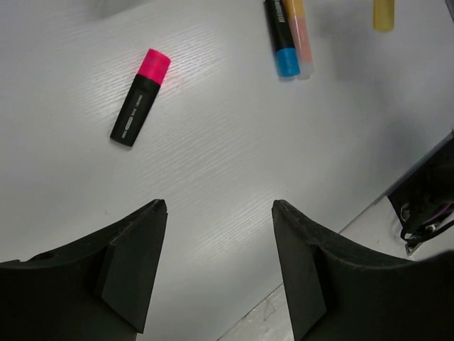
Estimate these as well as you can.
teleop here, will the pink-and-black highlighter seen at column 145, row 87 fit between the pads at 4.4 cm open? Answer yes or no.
yes
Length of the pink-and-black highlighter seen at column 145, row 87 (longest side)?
10.4 cm
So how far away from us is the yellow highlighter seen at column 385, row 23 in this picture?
34.6 cm
